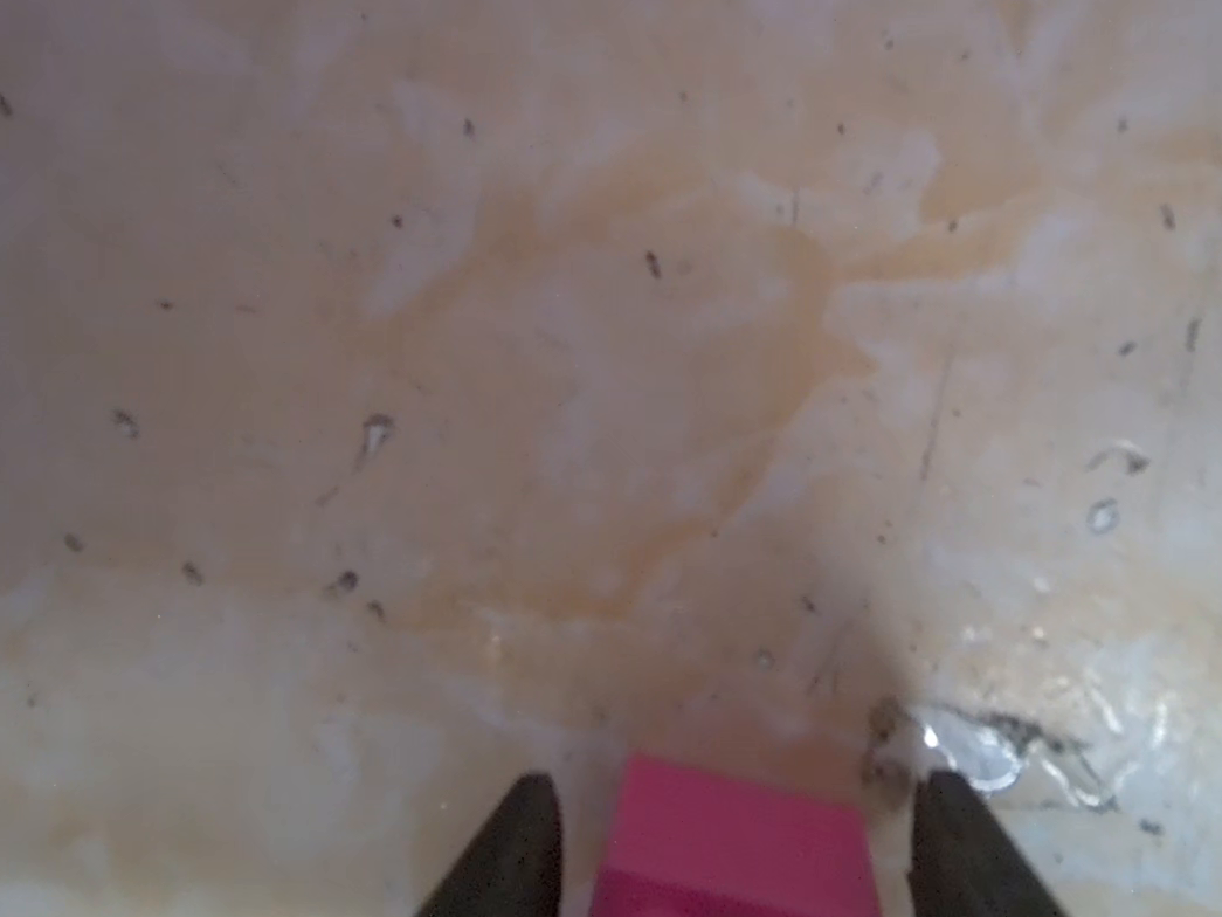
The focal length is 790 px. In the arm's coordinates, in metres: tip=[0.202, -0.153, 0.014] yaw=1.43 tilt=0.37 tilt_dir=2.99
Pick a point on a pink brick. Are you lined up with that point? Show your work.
Pink brick: at (730, 895)
Going straight down, the gripper lands at: (729, 820)
Offset right in the picture ≈ 0.000 m
Offset up in the picture ≈ 0.000 m
Picture right, in the arm's axes = (cos(yaw), sin(yaw)) = (cos(1.43), sin(1.43)) = (0.140, 0.990)
Picture up, in the arm's axes = (-sin(yaw), cos(yaw)) = (-0.990, 0.140)
Move = offset right × picture right + offset up × picture up = 0.000 × (0.140, 0.990) + 0.000 × (-0.990, 0.140) = (0.000, 0.000) m
Goal = tip + move = (0.202, -0.153) + (0.000, 0.000) = (0.202, -0.153) m
Length of the move = √(0.000² + 0.000²) = 0.000 m
Lined up (within 0.02 m)? 0.000 < 0.02, so yes
